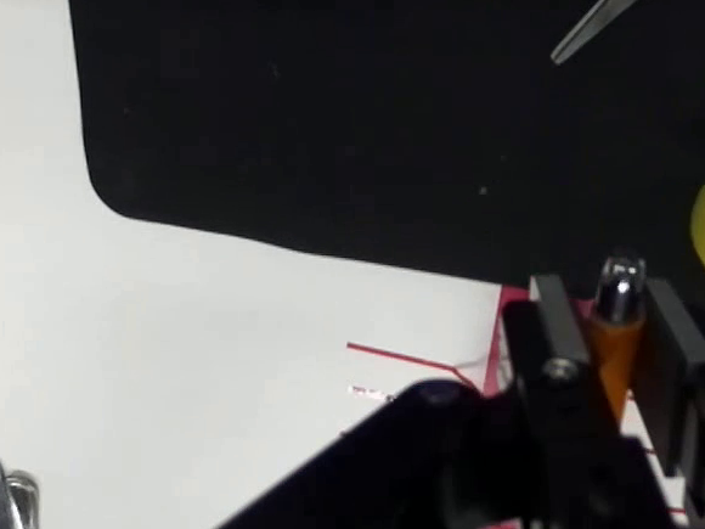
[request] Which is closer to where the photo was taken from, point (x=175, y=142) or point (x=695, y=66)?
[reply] point (x=695, y=66)
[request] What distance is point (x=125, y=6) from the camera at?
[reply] 32.8 centimetres
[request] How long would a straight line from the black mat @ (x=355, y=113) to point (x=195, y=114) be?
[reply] 6.8 centimetres
